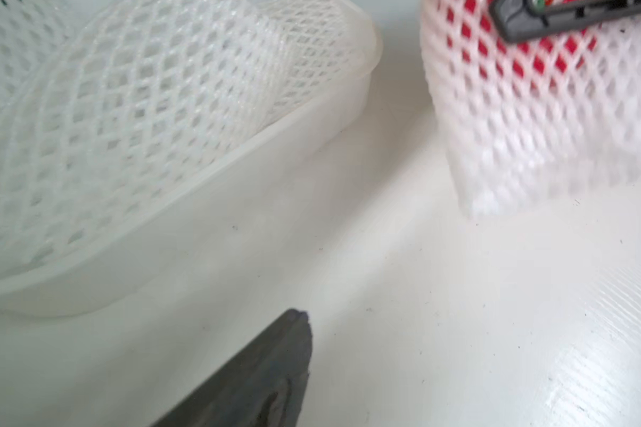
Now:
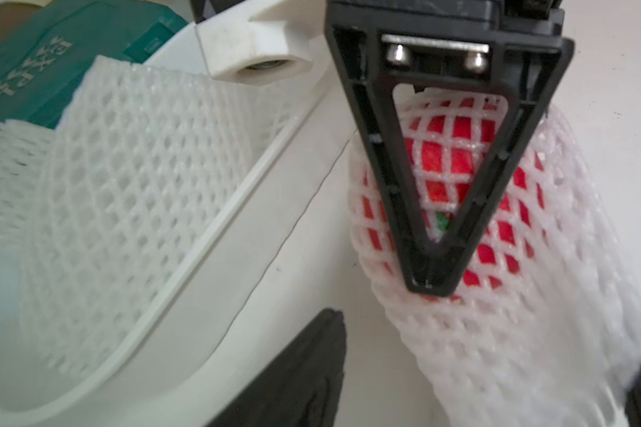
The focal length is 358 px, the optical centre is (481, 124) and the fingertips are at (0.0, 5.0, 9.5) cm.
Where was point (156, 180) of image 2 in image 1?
[196, 96]
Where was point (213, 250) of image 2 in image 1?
[207, 184]
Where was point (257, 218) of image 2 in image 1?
[250, 170]
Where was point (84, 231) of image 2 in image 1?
[104, 114]
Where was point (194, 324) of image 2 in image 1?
[146, 253]
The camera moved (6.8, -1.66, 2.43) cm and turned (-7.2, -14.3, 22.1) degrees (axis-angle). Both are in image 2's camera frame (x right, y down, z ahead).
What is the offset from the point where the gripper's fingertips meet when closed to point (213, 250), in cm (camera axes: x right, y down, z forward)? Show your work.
In image 1: (207, 184)
Lens distortion: small
Without the rotation = (207, 184) rotated by (7.2, 14.3, -22.1) degrees = (358, 203)
Parallax in x = 358 - 213 = 145 px
Pixels from centre = 358 - 481 = -123 px
Depth = (focal length · move right - pixels from centre · move ahead) / parallax = (358 · 6.8 - (-123) · 2.43) / 145 = (2434.4 - (-298.89)) / 145 = 2733.29 / 145 = 18.9 cm
Right of the camera ≈ -14.2 cm
Down from the camera ≈ 6.2 cm
Offset = (right, down, depth) - fingertips = (-14.2, 6.2, 18.9) - (0.0, 5.0, 9.5) = (-14.2, 1.2, 9.4) cm
If I closed now, would that point be between the fingertips? no
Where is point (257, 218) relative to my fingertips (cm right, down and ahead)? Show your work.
In image 1: (250, 170)
Lens distortion: small
Without the rotation = (250, 170) rotated by (7.2, 14.3, -22.1) degrees = (383, 180)
Parallax in x = 383 - 257 = 126 px
Pixels from centre = 383 - 481 = -98 px
Depth = (focal length · move right - pixels from centre · move ahead) / parallax = (358 · 6.8 - (-98) · 2.43) / 126 = (2434.4 - (-238.14)) / 126 = 2672.54 / 126 = 21.2 cm
Right of the camera ≈ -13.3 cm
Down from the camera ≈ 5.2 cm
Offset = (right, down, depth) - fingertips = (-13.3, 5.2, 21.2) - (0.0, 5.0, 9.5) = (-13.3, 0.2, 11.7) cm
If I closed now, would that point be between the fingertips? no
